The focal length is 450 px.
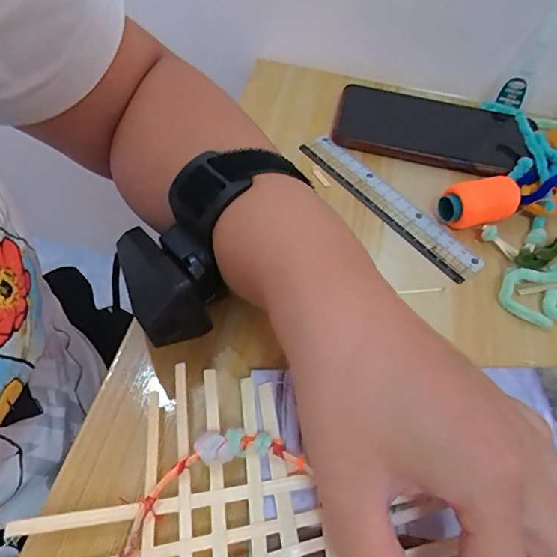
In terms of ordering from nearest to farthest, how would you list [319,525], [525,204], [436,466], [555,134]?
[436,466], [319,525], [525,204], [555,134]

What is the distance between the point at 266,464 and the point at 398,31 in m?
0.383

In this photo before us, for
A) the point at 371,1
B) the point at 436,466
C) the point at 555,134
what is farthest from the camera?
the point at 371,1

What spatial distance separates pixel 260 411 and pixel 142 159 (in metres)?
0.146

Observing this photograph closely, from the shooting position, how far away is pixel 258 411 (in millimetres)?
212

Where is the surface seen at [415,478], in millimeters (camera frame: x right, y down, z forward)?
(44, 64, 142)

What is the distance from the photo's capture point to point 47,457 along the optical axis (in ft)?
0.782

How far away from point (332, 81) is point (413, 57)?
0.284ft

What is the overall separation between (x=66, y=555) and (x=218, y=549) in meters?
0.062

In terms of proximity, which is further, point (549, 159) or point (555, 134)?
point (555, 134)

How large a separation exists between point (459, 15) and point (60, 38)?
0.244 metres

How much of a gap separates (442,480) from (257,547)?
9.0 centimetres

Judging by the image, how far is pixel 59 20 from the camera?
21.6 cm

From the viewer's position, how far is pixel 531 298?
0.277m

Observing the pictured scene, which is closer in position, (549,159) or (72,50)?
(72,50)

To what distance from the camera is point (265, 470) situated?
0.656ft

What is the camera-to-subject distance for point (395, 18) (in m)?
0.386

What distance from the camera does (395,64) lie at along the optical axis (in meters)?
0.456

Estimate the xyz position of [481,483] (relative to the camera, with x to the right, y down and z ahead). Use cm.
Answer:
(6.1, 6.2, 13.2)

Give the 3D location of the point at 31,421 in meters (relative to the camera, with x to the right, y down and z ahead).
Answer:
(-0.132, 0.076, 0.243)

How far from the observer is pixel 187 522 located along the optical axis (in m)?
0.188

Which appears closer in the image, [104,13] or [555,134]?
[104,13]

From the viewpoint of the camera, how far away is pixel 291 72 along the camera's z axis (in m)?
0.403
